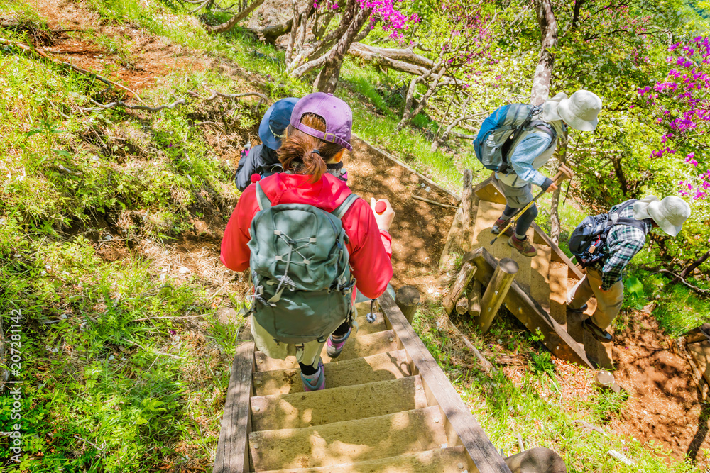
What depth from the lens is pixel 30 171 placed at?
9.91 ft

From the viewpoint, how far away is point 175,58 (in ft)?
18.0

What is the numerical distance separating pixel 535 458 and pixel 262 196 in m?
2.20

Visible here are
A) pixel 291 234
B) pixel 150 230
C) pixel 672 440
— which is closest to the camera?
pixel 291 234

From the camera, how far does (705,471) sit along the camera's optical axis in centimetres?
439

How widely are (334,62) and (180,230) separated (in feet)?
13.2

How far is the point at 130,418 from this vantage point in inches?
96.6

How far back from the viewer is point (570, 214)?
33.9 ft

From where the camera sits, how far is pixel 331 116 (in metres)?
1.71

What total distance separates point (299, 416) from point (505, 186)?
352 cm

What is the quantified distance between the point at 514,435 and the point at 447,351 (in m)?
1.11

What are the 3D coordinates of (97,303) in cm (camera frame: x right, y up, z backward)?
(-218, -57, -292)

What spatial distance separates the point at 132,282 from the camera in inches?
124

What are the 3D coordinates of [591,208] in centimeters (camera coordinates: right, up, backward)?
(694, 83, -1012)

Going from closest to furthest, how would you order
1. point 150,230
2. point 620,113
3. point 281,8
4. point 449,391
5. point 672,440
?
point 449,391 < point 150,230 < point 672,440 < point 620,113 < point 281,8

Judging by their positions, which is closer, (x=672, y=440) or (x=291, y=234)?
(x=291, y=234)

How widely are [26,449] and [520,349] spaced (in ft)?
17.3

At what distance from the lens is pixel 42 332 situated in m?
2.58

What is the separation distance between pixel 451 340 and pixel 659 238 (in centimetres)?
582

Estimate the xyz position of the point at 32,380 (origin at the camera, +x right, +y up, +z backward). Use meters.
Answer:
(-2.18, -0.97, -2.32)

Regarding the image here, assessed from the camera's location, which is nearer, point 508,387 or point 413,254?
point 508,387

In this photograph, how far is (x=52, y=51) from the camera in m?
4.28

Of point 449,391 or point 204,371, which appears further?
point 204,371
